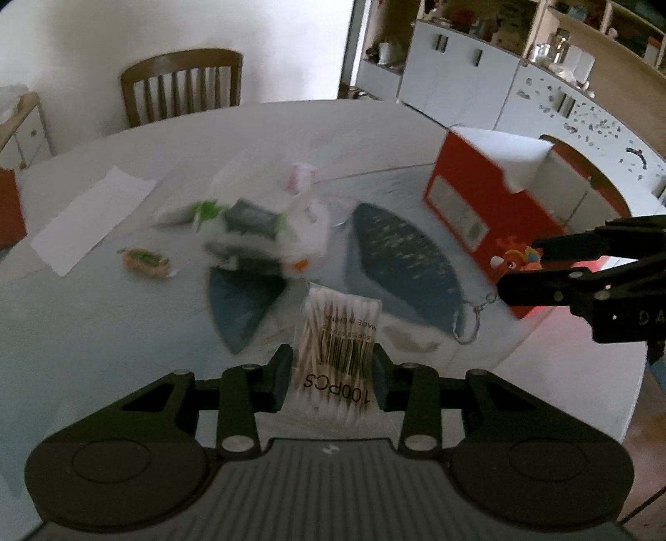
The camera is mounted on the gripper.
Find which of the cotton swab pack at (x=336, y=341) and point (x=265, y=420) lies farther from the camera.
Point (x=265, y=420)

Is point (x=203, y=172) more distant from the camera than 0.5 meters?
No

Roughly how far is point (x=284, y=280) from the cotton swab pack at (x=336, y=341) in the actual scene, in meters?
Roughly 0.136 meters

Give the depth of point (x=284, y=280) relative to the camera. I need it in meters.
Roughly 0.275 meters

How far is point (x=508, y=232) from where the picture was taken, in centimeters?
Roughly 27.7 centimeters

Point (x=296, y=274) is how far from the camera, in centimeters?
Roughly 27.2 centimeters

